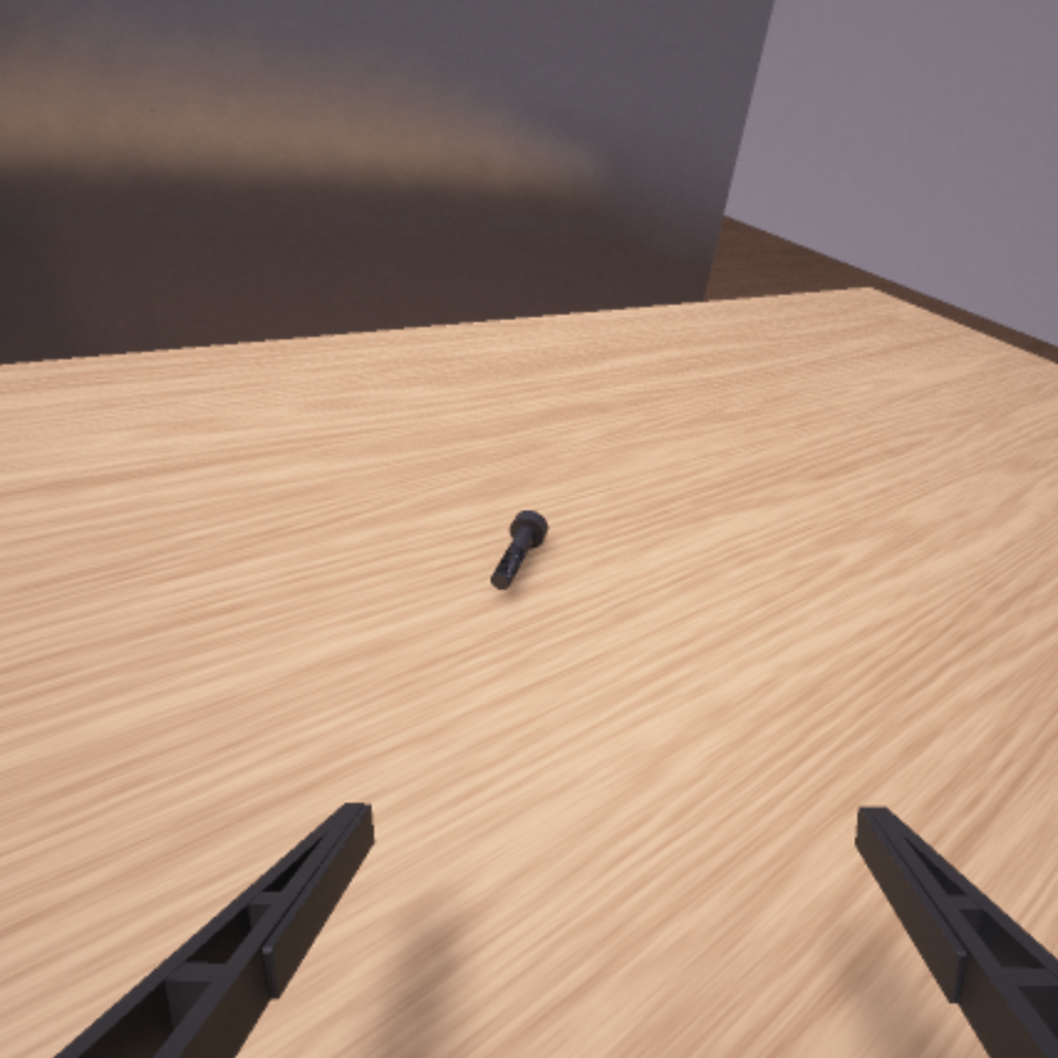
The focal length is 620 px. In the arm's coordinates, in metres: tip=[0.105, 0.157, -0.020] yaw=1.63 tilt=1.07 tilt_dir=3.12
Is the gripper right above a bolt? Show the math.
Bolt: at (524, 533)
Where the gripper would land if it went straight down: (584, 922)
Offset right in the image ≈ -0.033 m
Offset up in the image ≈ 0.142 m
Image right, in the arm's axes = (cos(yaw), sin(yaw)) = (cos(1.63), sin(1.63)) = (-0.059, 0.998)
Image up, in the arm's axes = (-sin(yaw), cos(yaw)) = (-0.998, -0.059)
Move = offset right · image right + offset up · image up = -0.033 · (-0.059, 0.998) + 0.142 · (-0.998, -0.059) = (-0.140, -0.041) m
Goal = tip + move = (0.105, 0.157) + (-0.140, -0.041) = (-0.035, 0.116) m
Length of the move = √((-0.140)² + (-0.041)²) = 0.146 m
Lined up (within 0.02 m)? 0.146 ≥ 0.02, so no
